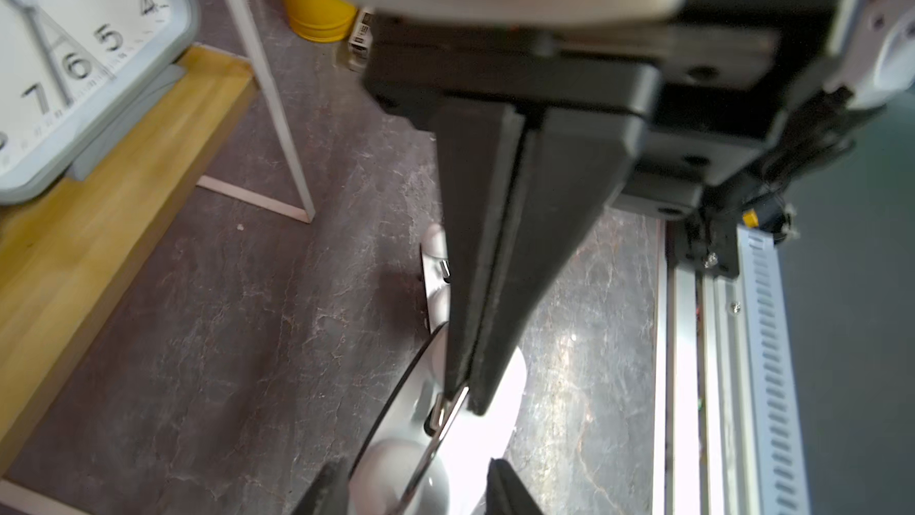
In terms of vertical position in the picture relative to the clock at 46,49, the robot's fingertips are further down.
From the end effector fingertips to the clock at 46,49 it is 236 mm.
